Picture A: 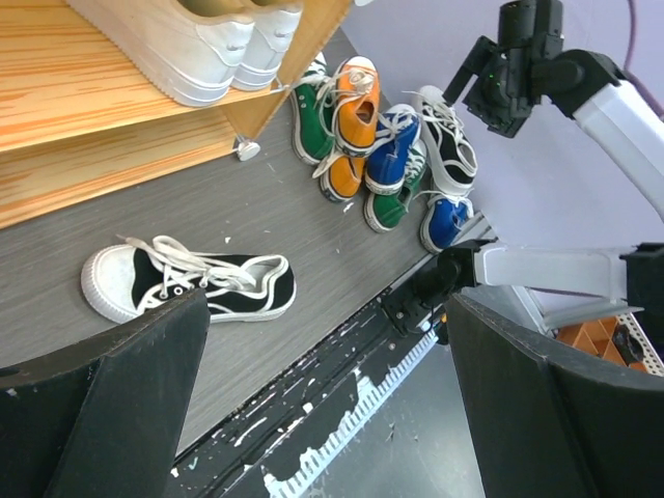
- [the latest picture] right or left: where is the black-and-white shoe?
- left
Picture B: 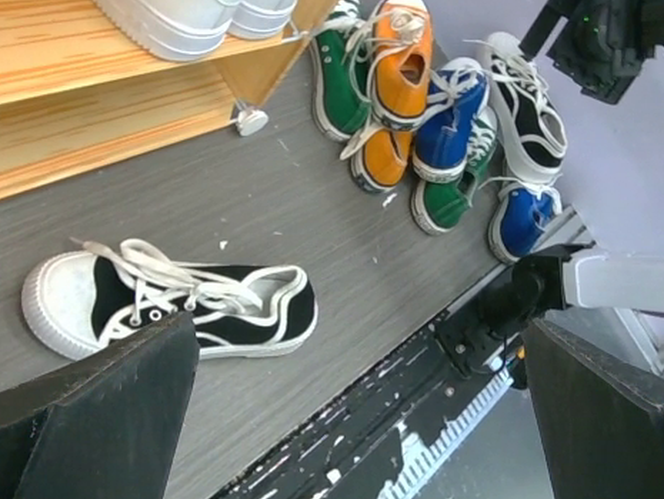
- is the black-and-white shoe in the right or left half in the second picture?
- left
